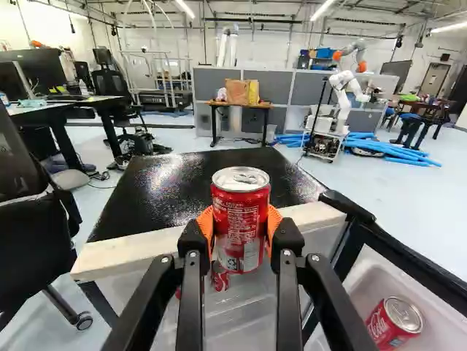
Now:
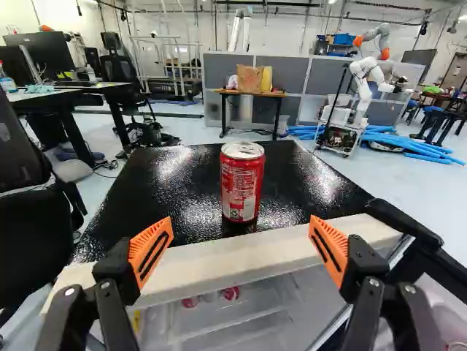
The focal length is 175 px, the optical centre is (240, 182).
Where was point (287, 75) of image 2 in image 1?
[273, 88]
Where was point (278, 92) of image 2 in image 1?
[265, 103]
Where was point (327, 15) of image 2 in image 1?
[310, 31]
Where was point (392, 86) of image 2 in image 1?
[369, 96]
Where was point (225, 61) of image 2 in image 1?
[214, 75]
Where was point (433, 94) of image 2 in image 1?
[410, 102]
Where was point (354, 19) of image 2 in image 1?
[334, 34]
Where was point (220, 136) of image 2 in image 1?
[211, 145]
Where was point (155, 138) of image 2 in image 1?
[147, 149]
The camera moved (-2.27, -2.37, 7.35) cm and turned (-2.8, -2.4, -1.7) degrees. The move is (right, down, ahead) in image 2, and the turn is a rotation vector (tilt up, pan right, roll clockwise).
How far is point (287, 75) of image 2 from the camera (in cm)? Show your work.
Match in image 1: (273, 88)
Lens distortion: small
Corrected for the turn = (273, 88) rotated by (2.8, 2.4, 1.7) degrees = (285, 77)
Parallax in x = 285 − 287 = -2 px, too small to triangulate
Depth by eye ≈ 275.0 cm
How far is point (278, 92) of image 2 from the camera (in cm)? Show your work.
Match in image 1: (265, 103)
Lens distortion: small
Corrected for the turn = (265, 103) rotated by (2.8, 2.4, 1.7) degrees = (276, 93)
Parallax in x = 276 − 278 = -2 px, too small to triangulate
Depth by eye ≈ 250.2 cm
